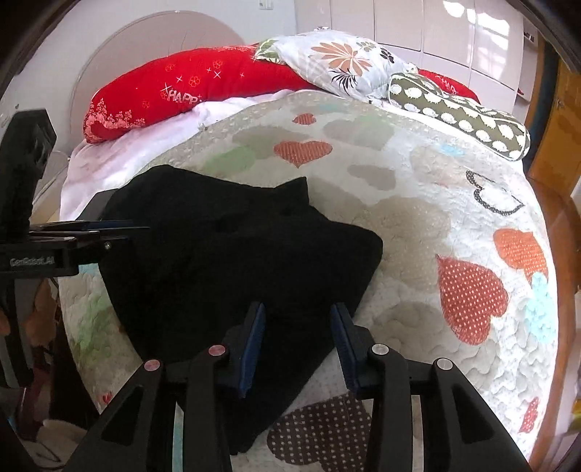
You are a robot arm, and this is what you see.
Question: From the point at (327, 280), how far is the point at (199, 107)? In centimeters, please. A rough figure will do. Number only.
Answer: 74

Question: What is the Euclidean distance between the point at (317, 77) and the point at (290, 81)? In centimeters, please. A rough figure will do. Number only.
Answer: 12

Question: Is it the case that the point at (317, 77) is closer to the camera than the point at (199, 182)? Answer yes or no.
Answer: No.

